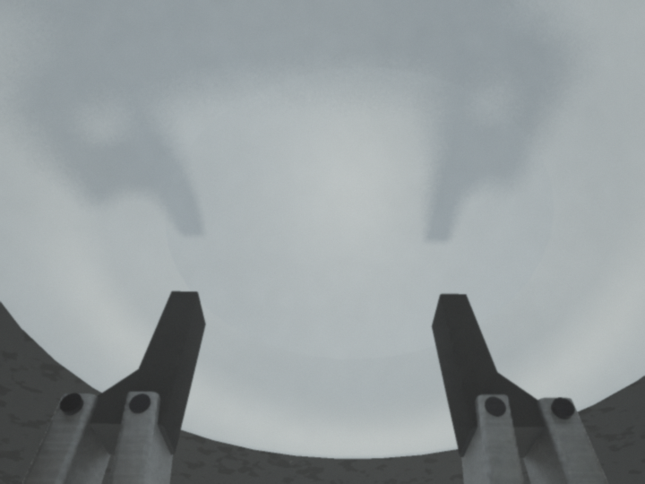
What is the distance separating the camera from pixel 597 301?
155mm

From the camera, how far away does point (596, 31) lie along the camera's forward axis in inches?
3.76

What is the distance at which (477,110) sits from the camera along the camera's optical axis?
11.9cm

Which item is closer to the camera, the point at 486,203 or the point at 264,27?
the point at 264,27

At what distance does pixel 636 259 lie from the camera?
0.140 m

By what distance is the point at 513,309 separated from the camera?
169 millimetres

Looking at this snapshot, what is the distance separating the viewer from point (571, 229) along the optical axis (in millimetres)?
142

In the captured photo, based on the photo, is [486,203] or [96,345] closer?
[486,203]

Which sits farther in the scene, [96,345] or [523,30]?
[96,345]

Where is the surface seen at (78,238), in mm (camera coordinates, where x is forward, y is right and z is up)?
(137, -71, 1)

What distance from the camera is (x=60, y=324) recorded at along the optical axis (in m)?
0.152

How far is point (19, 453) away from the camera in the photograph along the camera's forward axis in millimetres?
267

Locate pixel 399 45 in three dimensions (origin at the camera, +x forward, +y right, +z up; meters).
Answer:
(0.106, 0.017, 0.044)

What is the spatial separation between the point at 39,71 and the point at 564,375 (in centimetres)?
18.4

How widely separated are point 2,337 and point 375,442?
161mm

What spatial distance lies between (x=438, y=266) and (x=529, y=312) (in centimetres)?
4.0
